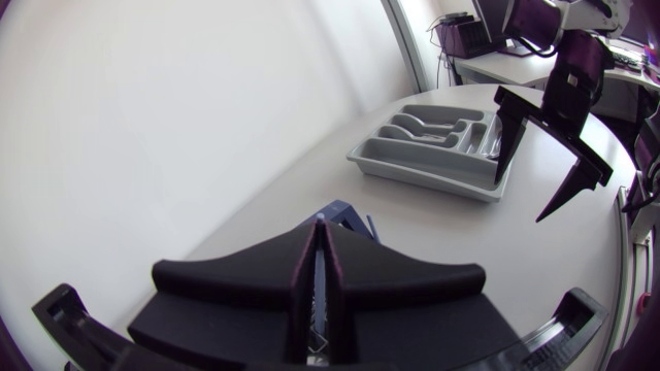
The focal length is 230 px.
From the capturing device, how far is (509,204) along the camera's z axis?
0.297 meters

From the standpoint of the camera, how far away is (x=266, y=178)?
751 mm

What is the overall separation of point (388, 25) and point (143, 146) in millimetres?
1223

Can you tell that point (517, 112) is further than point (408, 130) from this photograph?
No

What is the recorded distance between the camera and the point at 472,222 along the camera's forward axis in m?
0.316

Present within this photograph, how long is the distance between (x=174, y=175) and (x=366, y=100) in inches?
32.27

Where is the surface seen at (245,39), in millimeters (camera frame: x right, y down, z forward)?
(-233, -404, 629)

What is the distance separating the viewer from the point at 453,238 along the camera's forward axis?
12.33 inches

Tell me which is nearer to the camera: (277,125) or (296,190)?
(296,190)

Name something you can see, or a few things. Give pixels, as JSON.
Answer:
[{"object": "drawer tray", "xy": [433, 144]}, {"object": "thin pale utensil", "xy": [321, 302]}]

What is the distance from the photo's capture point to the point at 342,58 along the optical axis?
0.883m

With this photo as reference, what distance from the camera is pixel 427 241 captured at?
0.334 m

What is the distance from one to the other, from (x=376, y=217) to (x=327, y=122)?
53.1 centimetres

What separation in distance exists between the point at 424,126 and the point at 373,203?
27.1 centimetres

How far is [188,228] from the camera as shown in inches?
23.58

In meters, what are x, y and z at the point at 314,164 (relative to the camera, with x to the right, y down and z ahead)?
(-0.019, -0.012, 0.723)

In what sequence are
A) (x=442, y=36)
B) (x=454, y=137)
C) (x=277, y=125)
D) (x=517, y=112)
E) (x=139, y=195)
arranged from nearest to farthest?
(x=517, y=112) < (x=454, y=137) < (x=139, y=195) < (x=277, y=125) < (x=442, y=36)

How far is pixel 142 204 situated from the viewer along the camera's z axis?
505mm
